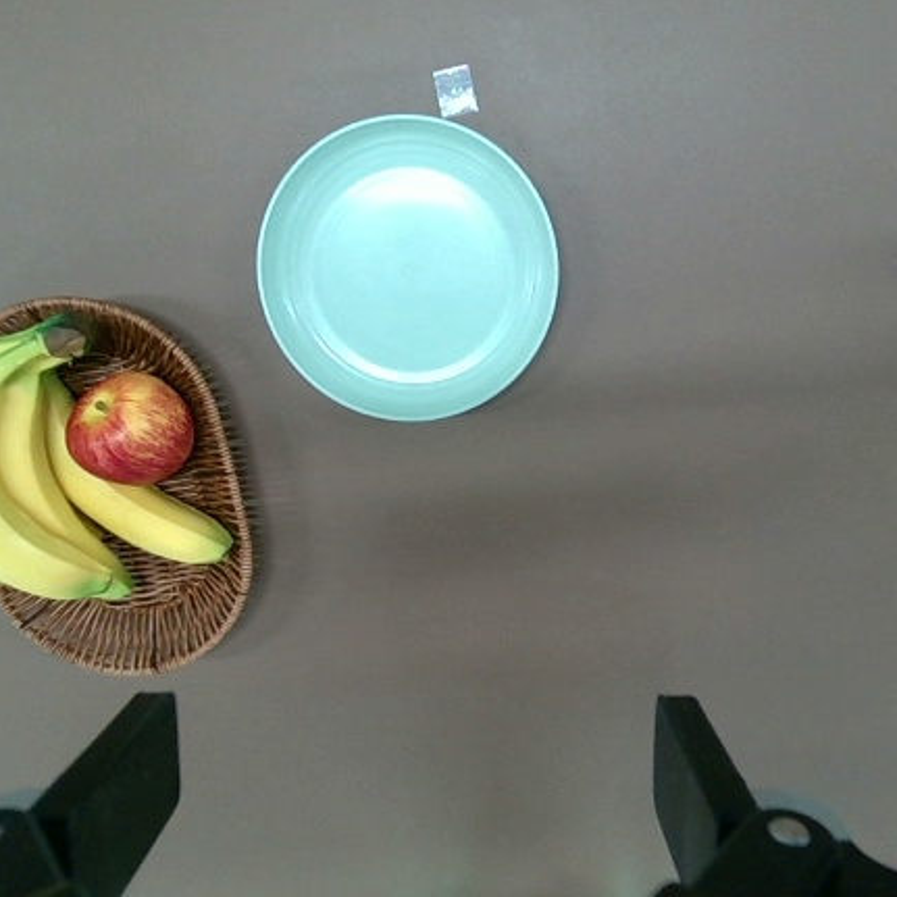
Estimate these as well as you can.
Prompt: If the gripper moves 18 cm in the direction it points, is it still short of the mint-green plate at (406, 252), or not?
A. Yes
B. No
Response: A. Yes

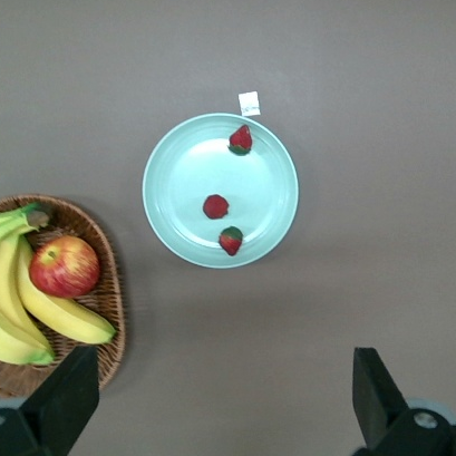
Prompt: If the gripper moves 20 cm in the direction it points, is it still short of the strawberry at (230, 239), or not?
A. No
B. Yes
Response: B. Yes

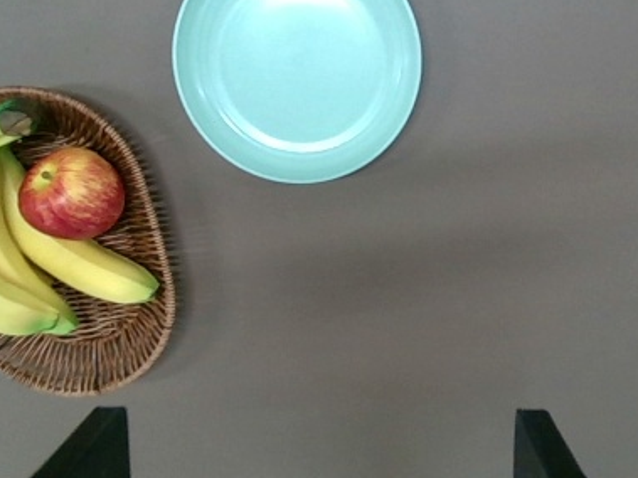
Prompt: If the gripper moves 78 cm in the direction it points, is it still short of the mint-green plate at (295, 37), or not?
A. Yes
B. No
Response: B. No

